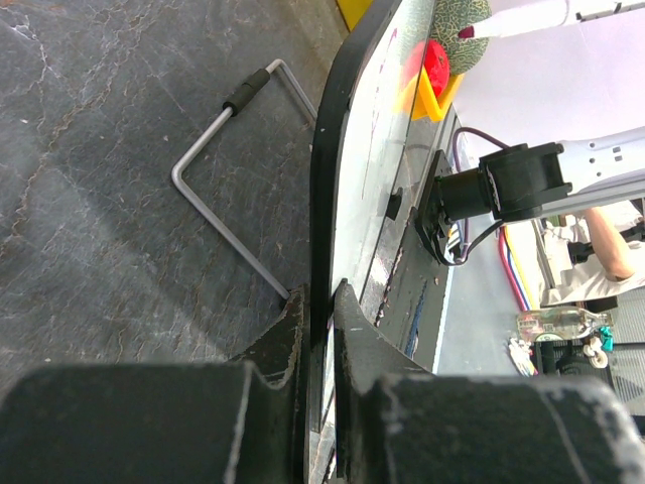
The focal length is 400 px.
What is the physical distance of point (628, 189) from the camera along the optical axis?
0.667m

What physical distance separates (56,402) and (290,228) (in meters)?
0.245

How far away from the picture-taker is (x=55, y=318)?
14.9 centimetres

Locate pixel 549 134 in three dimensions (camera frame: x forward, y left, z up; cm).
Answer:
(74.6, -42.1, 20.6)

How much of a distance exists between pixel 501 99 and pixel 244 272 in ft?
2.240

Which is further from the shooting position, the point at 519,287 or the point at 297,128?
the point at 519,287

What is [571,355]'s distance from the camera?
3.952 meters

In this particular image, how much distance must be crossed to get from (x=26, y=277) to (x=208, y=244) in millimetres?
86

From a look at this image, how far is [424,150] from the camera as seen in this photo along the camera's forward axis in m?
0.565

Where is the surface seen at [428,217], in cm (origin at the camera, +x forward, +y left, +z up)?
(48.7, -12.3, 3.2)

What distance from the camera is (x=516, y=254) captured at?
37.15 inches

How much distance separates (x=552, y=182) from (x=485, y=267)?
0.299 metres

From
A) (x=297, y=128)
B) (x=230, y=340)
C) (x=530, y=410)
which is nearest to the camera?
(x=530, y=410)

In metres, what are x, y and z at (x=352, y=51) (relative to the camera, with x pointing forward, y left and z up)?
(0.095, -0.006, 0.046)

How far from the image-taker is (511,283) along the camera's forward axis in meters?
0.888

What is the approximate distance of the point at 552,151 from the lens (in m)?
0.441

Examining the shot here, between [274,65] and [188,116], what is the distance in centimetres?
10.6

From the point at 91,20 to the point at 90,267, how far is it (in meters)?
0.117

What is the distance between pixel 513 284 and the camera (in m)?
0.890

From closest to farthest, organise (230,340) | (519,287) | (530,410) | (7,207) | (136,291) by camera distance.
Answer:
(530,410), (7,207), (136,291), (230,340), (519,287)

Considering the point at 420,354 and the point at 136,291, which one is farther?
the point at 420,354

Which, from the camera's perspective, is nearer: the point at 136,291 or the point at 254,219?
the point at 136,291

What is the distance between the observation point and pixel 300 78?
0.327m
